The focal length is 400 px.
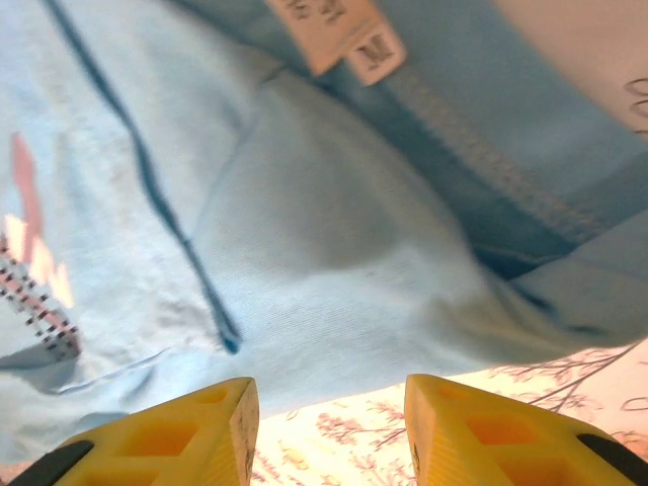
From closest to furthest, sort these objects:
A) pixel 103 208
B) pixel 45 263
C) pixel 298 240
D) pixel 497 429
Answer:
pixel 497 429 < pixel 298 240 < pixel 103 208 < pixel 45 263

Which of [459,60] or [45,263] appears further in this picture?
[45,263]

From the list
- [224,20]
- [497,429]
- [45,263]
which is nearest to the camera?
[497,429]

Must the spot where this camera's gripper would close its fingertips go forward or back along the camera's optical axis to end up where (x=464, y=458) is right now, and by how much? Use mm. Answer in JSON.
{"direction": "back", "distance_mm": 35}

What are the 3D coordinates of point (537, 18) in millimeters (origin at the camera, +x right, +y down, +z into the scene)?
(38, -41, 71)

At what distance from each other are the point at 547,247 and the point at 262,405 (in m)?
0.13

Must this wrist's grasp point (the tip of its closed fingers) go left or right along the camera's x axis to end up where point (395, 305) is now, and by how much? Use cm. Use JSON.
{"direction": "right", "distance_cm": 1.8}

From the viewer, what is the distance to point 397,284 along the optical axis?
105 millimetres

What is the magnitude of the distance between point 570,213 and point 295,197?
0.07 meters

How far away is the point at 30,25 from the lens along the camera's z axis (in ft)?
0.39

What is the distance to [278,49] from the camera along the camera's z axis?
0.09 meters

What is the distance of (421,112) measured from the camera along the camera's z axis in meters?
0.09

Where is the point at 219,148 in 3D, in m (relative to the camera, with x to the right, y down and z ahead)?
(-0.032, -0.028, 0.116)

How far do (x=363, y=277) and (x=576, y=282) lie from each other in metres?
0.05

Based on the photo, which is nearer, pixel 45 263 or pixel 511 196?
pixel 511 196

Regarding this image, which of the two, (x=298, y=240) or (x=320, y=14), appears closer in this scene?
(x=320, y=14)

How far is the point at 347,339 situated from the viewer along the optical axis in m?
0.13

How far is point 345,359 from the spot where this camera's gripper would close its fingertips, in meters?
0.04

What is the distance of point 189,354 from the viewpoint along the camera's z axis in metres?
0.17

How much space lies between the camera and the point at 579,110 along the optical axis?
75mm

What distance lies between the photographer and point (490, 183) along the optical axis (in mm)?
88

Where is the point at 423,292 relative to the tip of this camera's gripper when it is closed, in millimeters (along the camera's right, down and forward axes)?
(24, -23, 10)

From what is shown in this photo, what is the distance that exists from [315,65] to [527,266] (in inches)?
2.65

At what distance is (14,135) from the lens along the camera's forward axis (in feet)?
0.49

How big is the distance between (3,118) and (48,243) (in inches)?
2.28

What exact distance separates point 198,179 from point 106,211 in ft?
0.16

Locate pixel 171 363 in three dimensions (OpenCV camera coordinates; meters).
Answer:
(-0.069, 0.054, 0.175)
